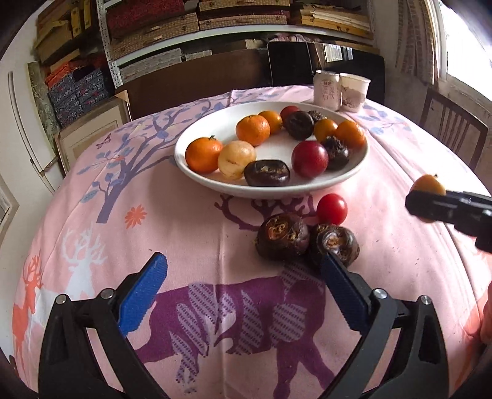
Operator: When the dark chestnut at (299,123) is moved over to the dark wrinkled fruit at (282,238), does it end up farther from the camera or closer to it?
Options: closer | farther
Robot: closer
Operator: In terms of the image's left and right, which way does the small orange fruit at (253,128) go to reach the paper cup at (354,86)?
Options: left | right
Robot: right
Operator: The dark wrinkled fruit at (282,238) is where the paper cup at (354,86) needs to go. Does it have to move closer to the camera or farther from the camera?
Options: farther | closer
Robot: closer
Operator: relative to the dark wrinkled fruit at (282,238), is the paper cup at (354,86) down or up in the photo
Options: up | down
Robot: up
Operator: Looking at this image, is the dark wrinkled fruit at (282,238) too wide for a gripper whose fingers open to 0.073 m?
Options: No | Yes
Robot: No
